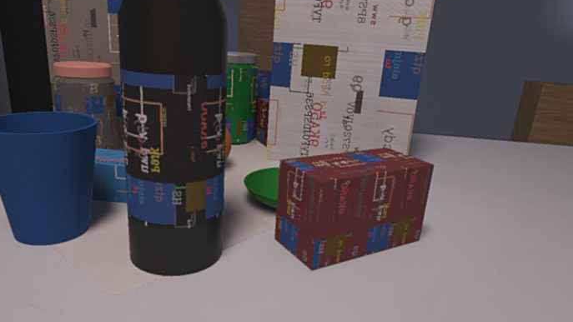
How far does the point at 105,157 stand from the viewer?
0.44 m

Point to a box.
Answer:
(349,204)

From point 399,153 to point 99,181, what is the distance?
1.003ft

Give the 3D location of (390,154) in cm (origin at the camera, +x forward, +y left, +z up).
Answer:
(40.0, -9.9, 0.6)

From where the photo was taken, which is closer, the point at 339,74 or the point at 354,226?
the point at 354,226

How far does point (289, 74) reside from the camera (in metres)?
0.58

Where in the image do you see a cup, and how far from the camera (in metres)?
(42, 173), 0.315 metres

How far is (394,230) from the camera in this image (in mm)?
377

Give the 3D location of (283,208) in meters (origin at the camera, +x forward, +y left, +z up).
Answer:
(0.363, 0.003, -0.041)

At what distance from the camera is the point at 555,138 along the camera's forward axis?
2.43 m

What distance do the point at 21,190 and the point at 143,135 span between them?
12.0 centimetres

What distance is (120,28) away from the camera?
274 mm

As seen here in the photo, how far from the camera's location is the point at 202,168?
298mm

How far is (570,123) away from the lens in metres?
2.40

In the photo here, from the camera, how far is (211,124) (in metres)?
0.29

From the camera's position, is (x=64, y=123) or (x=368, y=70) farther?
(x=368, y=70)

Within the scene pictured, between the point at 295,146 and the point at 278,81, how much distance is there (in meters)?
0.10

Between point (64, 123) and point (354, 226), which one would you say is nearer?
point (354, 226)

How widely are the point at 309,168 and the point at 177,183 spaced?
4.21 inches
